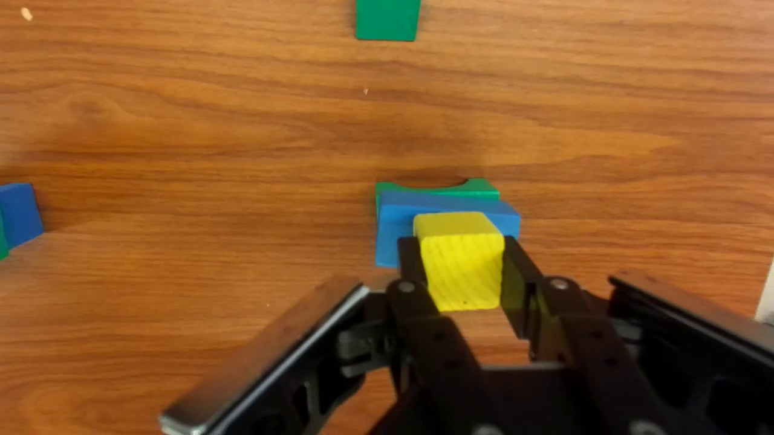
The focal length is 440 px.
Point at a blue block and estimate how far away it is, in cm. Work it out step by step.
Pixel: (22, 225)
Endpoints: (11, 184), (26, 241)
Apparent size = sqrt((26 - 11)**2 + (241 - 184)**2) = 59 px
Actual size ~ 3.1 cm
Distance from the camera = focal length * actual size / apparent size = 440 * 3.1 / 59 = 23.1 cm
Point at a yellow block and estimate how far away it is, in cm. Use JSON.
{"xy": [461, 239], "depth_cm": 15.8}
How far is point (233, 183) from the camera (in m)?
0.249
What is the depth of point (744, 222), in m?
0.262
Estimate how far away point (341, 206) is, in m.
0.254
